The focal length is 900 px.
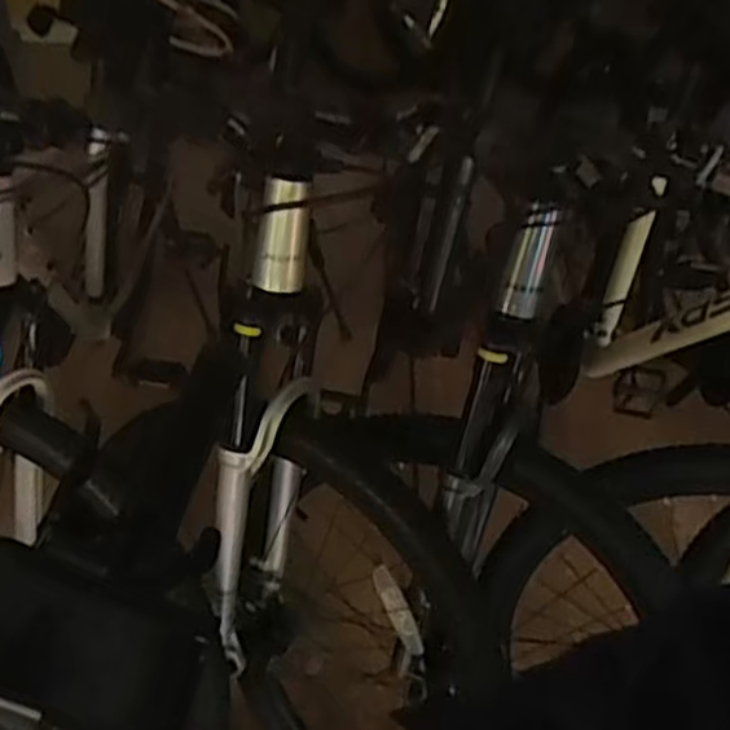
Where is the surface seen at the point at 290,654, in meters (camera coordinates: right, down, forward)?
(-0.100, 0.388, 1.182)

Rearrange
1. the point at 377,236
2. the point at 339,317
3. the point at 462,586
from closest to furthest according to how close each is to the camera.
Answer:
the point at 462,586, the point at 377,236, the point at 339,317

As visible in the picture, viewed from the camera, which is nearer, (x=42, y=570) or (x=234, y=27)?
(x=42, y=570)

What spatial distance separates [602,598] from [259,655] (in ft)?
1.527

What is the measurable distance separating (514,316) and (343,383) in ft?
3.754

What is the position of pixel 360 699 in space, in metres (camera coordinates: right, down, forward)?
(-0.006, 0.439, 1.161)

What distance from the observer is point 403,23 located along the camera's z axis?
8.951ft

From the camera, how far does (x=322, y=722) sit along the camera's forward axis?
1.205m

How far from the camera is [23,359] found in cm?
104.2

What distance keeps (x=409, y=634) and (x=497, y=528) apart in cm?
16.3

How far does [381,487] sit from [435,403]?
700 mm

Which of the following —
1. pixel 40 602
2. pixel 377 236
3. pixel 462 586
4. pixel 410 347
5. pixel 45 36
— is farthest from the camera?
pixel 45 36

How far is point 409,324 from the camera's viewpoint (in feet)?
5.178

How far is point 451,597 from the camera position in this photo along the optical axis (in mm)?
1005

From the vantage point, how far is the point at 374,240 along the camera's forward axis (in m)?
1.780

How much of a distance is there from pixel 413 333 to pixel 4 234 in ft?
2.634

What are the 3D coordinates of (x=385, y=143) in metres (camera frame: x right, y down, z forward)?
(0.021, -0.239, 0.981)

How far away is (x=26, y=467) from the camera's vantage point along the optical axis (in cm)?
108.9

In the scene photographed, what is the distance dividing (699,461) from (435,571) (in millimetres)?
336

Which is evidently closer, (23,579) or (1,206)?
(23,579)

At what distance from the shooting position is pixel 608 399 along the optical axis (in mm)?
1736

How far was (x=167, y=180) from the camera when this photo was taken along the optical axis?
6.138 feet

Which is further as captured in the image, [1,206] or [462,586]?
[462,586]
